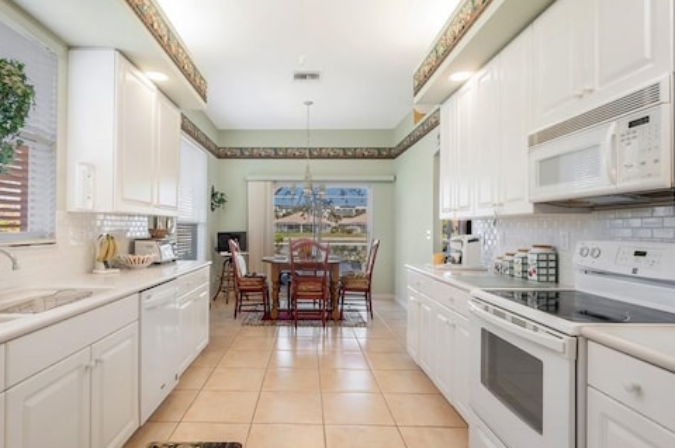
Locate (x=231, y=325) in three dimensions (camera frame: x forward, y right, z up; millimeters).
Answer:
(4551, -1307, -1231)

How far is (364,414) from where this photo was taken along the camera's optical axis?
252 cm

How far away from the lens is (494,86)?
264 cm

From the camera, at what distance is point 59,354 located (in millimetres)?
1336

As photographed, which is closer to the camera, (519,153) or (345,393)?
(519,153)

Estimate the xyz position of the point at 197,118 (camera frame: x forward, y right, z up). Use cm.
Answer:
(520, -197, 147)

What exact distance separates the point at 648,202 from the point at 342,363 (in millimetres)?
2466

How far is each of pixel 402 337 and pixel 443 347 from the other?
1.69 meters

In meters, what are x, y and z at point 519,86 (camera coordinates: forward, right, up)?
(2.35, 1.02, 0.79)

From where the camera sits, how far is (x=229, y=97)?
4867 millimetres

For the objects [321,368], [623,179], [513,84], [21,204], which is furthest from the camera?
[321,368]

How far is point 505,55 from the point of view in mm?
2493

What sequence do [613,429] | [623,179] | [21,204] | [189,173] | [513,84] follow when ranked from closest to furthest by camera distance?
[613,429]
[623,179]
[21,204]
[513,84]
[189,173]

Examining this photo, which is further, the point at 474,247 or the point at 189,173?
the point at 189,173

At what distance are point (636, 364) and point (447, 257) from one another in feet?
9.15

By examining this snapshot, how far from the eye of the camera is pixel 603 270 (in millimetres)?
1968

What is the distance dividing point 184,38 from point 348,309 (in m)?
3.96

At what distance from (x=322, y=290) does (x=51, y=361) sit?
3.48 m

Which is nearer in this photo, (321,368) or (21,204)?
(21,204)

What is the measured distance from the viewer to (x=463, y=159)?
10.2 ft

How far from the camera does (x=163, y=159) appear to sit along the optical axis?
3186 mm

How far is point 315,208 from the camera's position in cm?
664

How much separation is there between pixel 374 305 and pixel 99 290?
460 cm
